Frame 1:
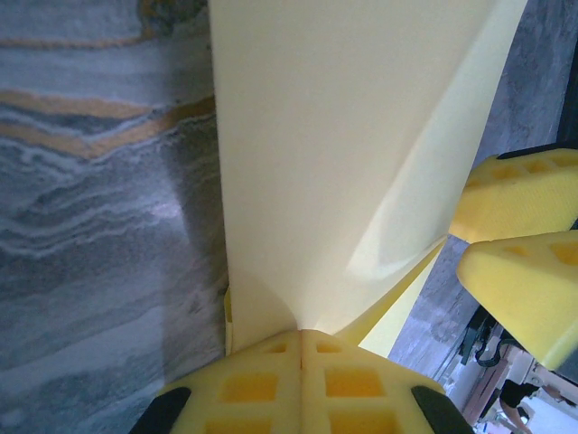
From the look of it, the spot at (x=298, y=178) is 6.6 centimeters from the camera.
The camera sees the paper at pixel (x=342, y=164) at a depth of 7.5 centimeters.
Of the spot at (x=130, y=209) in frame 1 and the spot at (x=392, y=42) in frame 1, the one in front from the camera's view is the spot at (x=130, y=209) in frame 1.
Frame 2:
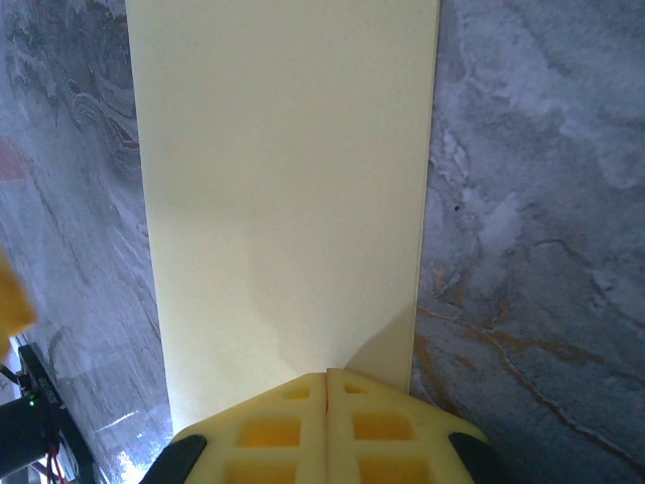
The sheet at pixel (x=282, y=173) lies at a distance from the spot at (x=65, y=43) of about 15.2 centimeters.
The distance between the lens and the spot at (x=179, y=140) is 12.1 centimeters.
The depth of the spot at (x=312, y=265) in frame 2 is 9.1 centimeters.
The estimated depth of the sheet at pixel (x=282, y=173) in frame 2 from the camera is 9.2 centimeters.
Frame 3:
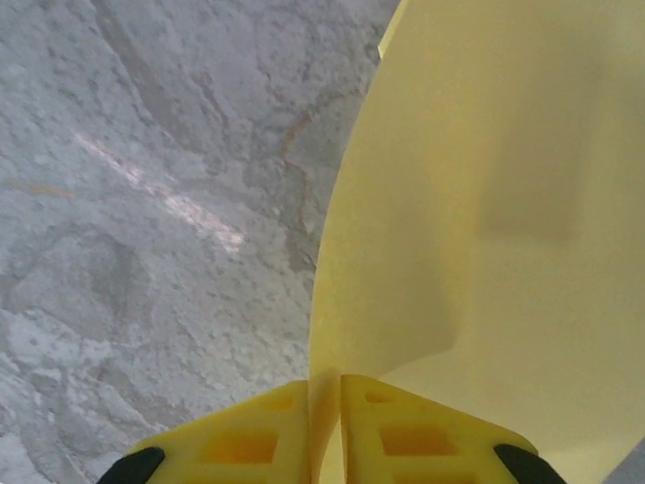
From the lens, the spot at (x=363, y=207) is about 9.4 centimeters away.
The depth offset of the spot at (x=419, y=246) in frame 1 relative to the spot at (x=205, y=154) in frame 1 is 8.0 centimeters.
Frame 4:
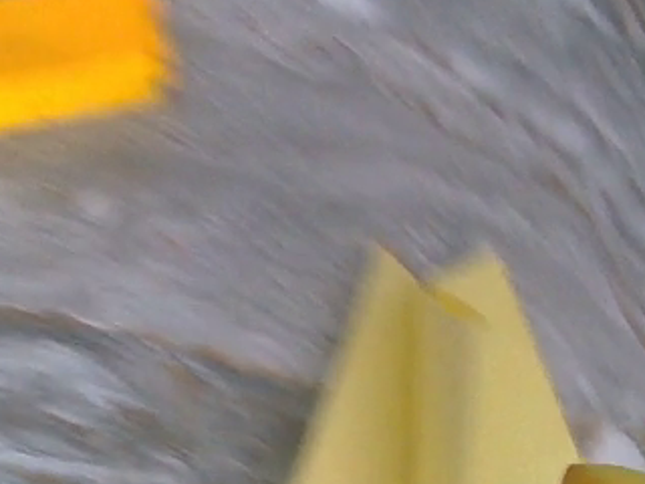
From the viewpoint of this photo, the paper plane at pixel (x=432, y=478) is 23.6 centimeters away.
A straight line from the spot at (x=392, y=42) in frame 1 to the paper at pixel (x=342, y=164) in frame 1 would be 2.6 centimeters long.
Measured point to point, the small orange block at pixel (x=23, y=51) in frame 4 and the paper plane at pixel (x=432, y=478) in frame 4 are 17.4 centimeters apart.
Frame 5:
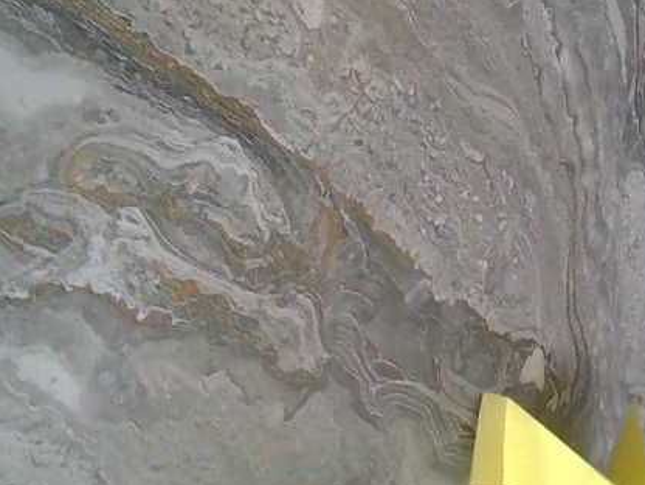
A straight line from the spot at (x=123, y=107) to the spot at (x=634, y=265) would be 28.0 centimeters long.
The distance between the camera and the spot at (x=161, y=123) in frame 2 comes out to 12.8 centimeters.
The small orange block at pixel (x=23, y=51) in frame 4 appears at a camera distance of 22.5 centimeters.
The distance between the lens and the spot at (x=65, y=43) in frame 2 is 17.4 centimeters.
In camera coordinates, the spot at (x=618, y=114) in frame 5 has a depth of 29.0 centimeters.
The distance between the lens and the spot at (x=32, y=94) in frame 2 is 22.7 centimeters.
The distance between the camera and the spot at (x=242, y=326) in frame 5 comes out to 16.7 centimeters.
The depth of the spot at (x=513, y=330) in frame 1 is 11.1 centimeters.
